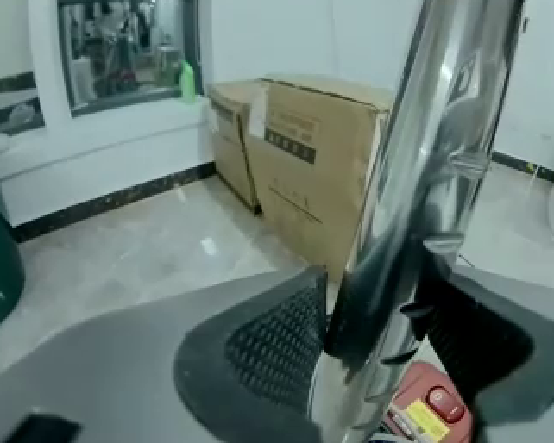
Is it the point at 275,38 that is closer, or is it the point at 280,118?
the point at 280,118

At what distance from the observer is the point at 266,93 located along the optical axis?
792mm

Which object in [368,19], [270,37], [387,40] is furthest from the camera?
[387,40]

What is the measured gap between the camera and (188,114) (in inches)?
53.60

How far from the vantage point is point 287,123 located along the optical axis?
0.728 metres

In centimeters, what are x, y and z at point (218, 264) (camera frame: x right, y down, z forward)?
(-22.9, 16.9, 110.7)

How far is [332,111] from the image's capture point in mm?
580

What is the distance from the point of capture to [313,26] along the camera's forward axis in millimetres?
1341

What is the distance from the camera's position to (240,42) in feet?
4.020

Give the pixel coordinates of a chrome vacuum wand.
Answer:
(449, 81)

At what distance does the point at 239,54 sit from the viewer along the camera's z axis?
1.261 m

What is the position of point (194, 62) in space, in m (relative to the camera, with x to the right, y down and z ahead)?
(-0.555, -0.889, 1.430)

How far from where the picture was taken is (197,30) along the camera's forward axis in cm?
128.1

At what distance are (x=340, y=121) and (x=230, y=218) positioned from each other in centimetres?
86.2

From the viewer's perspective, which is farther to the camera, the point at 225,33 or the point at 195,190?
the point at 195,190

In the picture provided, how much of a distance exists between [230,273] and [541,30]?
7.114 feet

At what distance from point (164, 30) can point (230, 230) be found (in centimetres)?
116.8

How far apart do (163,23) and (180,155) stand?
2.483ft
